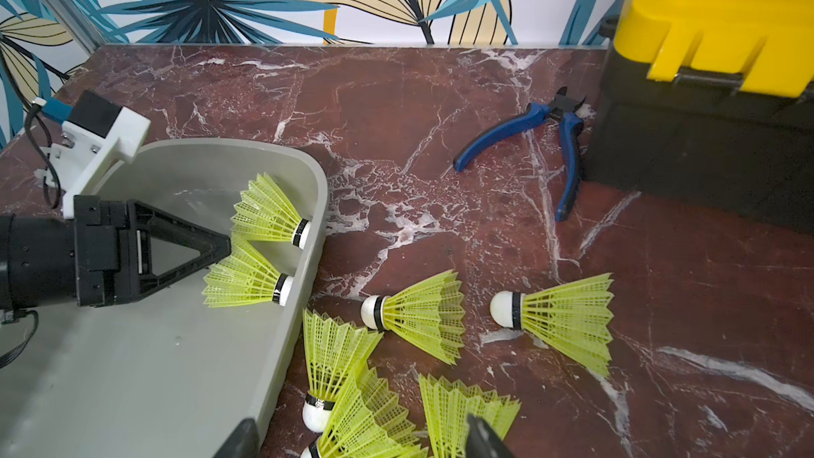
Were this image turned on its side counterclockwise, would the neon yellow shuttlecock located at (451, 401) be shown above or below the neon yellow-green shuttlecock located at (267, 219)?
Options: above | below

above

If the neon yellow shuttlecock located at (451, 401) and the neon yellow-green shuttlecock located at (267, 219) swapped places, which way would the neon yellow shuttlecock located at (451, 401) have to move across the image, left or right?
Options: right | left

left

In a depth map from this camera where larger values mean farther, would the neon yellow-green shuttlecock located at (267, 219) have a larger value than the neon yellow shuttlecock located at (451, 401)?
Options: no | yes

yes

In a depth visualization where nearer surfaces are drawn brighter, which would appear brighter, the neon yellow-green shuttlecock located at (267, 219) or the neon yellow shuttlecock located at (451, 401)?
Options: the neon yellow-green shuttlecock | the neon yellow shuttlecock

the neon yellow shuttlecock

